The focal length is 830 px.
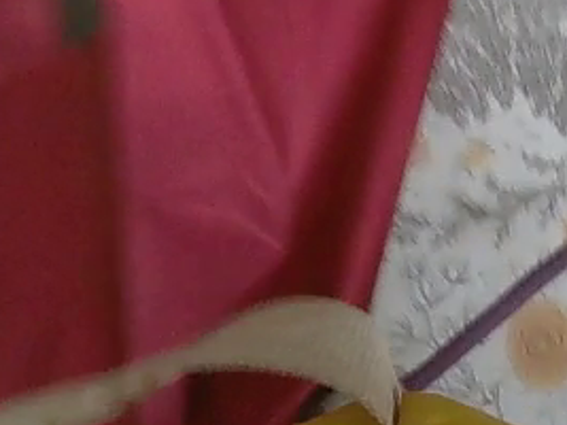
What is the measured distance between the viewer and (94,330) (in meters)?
0.273

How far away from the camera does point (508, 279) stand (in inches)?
14.55

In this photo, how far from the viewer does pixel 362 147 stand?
0.301 meters

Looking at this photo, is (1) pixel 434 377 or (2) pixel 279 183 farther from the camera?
(1) pixel 434 377

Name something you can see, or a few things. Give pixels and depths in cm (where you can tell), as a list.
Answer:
- paper (262, 49): 29.8 cm
- cream ribbon (219, 358)

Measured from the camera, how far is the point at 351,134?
303mm

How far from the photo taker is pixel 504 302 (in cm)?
36.8

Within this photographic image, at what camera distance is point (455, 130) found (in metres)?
0.369

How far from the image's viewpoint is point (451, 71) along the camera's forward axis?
37.1 centimetres

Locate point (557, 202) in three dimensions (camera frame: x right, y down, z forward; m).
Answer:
(0.130, -0.004, 0.382)

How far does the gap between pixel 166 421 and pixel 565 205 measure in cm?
21.2

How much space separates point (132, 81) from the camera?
279mm

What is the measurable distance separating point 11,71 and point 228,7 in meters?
0.075

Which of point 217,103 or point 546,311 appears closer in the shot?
point 217,103

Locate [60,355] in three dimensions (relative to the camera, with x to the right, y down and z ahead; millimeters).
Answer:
(-69, 44, 272)

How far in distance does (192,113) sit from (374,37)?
3.03 inches

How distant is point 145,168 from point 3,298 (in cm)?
5.9

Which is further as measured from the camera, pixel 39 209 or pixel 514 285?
pixel 514 285
